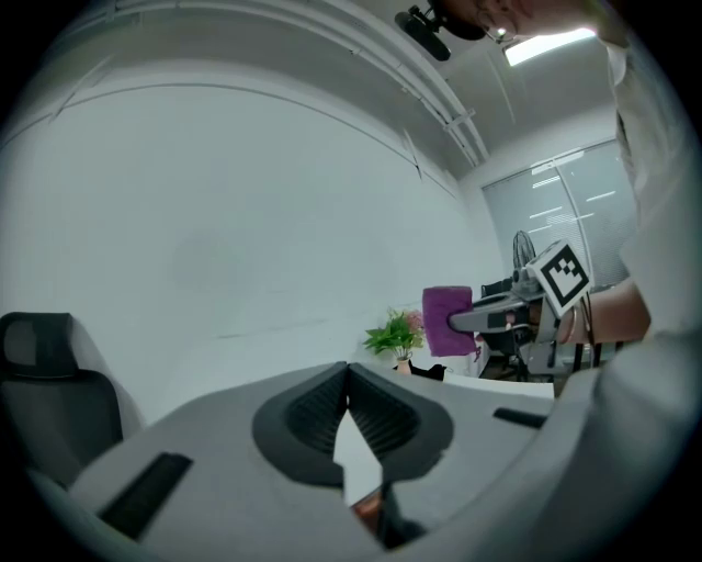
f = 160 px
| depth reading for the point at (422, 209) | 1080 mm |
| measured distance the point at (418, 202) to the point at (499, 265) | 1730 mm |
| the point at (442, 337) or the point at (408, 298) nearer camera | the point at (442, 337) |
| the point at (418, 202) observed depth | 1058 mm |
